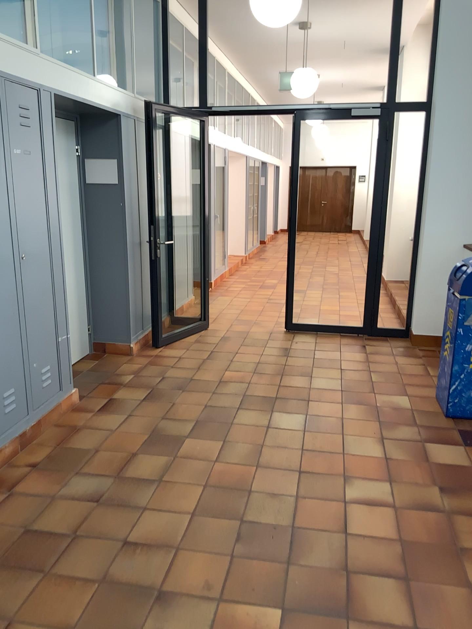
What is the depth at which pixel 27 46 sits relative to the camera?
3.07 meters

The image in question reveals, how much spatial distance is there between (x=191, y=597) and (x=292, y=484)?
936mm

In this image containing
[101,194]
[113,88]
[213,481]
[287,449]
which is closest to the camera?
[213,481]

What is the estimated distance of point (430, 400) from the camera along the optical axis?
3.96 metres

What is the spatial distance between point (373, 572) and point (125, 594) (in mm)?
1032

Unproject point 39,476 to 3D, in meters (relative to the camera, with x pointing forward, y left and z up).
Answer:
(2.89, 1.08, -0.94)

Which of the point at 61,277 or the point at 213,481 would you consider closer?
the point at 213,481

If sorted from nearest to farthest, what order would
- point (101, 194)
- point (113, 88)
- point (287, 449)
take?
point (287, 449), point (113, 88), point (101, 194)

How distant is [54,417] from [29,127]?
1880mm

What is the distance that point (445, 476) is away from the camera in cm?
294

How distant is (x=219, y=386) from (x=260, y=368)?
53 cm

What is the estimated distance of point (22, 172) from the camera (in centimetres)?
306

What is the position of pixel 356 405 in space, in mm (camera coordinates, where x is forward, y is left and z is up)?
(3877, -899, -725)

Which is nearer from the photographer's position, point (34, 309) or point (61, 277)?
point (34, 309)

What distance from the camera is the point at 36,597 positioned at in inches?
81.3

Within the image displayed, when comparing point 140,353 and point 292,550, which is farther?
point 140,353

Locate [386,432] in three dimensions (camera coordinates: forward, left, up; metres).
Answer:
(3.46, -1.00, -0.83)

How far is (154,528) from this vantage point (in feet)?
8.16

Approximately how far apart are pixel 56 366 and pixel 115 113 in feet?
7.59

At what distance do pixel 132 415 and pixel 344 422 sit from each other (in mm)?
1477

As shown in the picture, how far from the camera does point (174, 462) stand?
3076 millimetres

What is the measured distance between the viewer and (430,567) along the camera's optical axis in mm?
2254

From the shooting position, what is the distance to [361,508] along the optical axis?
264 cm
